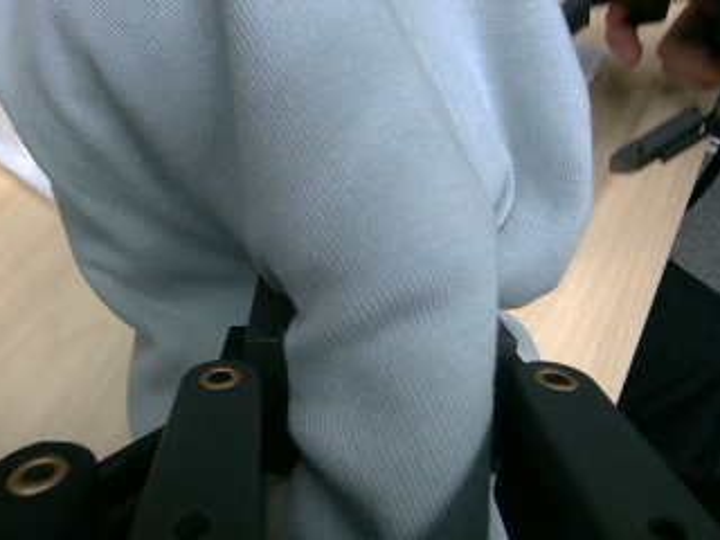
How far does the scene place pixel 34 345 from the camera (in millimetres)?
211

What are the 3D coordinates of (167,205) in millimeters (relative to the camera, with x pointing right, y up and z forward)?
(-37, 12, 90)

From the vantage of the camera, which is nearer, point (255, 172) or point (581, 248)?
point (255, 172)

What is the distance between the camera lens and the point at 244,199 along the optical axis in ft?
0.276

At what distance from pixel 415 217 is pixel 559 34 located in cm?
5.1

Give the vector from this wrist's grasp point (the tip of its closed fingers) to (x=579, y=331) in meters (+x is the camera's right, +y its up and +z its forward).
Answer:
(0.117, -0.026, 0.158)

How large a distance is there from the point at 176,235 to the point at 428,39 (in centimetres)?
5.9

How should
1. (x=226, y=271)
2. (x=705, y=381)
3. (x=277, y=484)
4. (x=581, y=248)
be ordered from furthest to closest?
(x=705, y=381) > (x=581, y=248) > (x=226, y=271) > (x=277, y=484)

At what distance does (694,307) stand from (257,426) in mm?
433

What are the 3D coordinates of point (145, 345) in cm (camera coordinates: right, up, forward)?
(-5.6, -2.0, 12.2)

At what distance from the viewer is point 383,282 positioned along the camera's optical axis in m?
0.069

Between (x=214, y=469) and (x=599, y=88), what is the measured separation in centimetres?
36.1

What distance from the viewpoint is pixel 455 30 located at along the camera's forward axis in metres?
0.088

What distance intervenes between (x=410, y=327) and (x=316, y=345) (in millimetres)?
14

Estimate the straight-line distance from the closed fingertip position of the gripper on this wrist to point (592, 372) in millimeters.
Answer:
200

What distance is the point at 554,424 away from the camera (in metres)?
0.066

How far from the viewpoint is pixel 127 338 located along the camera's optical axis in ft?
0.724

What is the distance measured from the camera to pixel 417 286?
6.9 cm

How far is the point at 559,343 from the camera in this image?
10.52 inches

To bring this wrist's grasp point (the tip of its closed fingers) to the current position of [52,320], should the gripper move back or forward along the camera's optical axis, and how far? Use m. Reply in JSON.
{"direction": "forward", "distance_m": 0.102}

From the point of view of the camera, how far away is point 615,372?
26.8 centimetres

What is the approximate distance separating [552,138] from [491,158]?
0.014 meters

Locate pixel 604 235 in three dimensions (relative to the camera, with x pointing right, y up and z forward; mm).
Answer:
(141, 20, 297)

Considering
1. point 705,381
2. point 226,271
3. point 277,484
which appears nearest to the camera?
point 277,484

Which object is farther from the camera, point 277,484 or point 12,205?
point 12,205

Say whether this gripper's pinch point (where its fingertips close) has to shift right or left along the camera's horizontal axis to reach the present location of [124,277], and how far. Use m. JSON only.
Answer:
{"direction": "left", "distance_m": 0.052}

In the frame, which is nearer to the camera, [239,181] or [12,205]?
[239,181]
